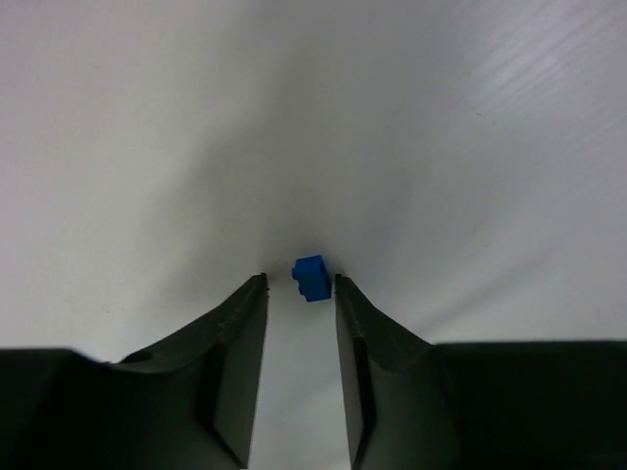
How far is pixel [322, 422] from where the picture was taken? Tell me briefly. Depth: 0.208 meters.
Pick the nearer of pixel [314, 74] and pixel [73, 238]. Tell me briefly. pixel [314, 74]
What's the distance from my viewpoint to pixel [251, 293]? Tell me briefly. Maybe 0.121 meters.
I'd like the distance from the camera to pixel [536, 399]. Tell me briefly. Close to 0.031 meters.
How far does pixel [507, 17] lie from the point of view of this shot? Tell me briefly. I'd estimate 0.094 meters.
what is distance of pixel [78, 166] to the camera
Tell me briefly. It's about 0.131 meters away.
distance pixel [322, 422] and pixel [73, 238]
Tell me briefly. My estimate is 0.153 meters.
How far is pixel [314, 74] from pixel [536, 399]? Tell me briefly. ~0.097 meters
